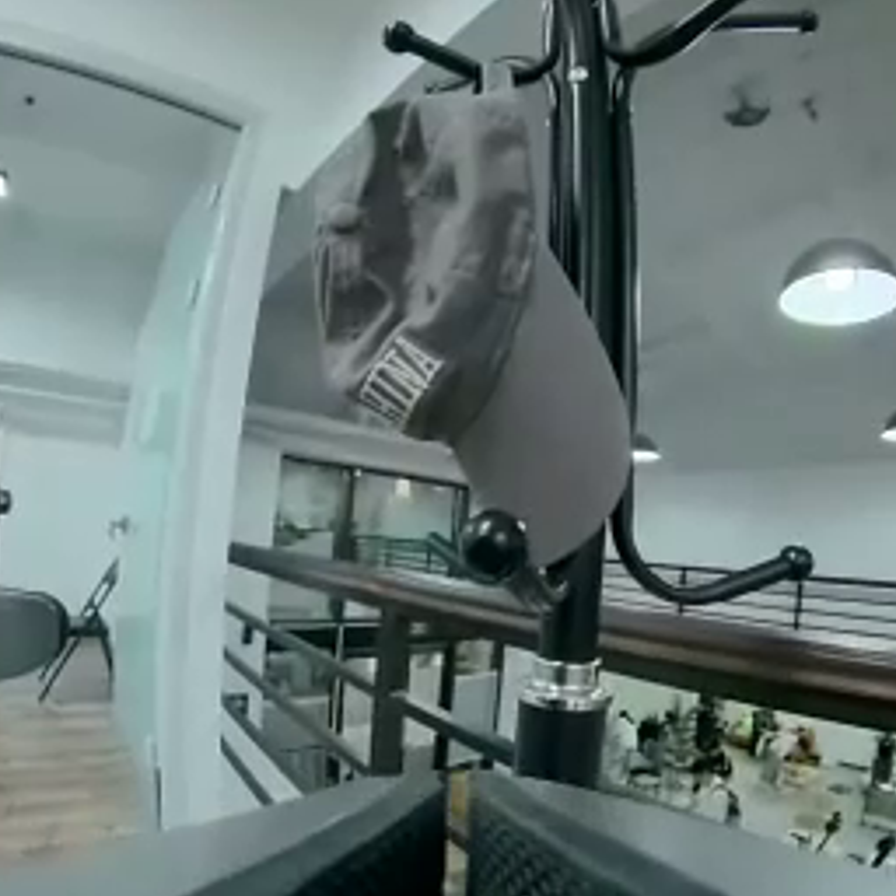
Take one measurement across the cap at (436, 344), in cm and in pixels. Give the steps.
True span ≈ 12.5 cm
Edges: (329, 381), (574, 298)
Span in the image = √((574 - 329)² + (381 - 298)²) = 259 px
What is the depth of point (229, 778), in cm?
161.0
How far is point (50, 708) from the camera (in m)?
2.304
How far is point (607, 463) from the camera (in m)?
0.231
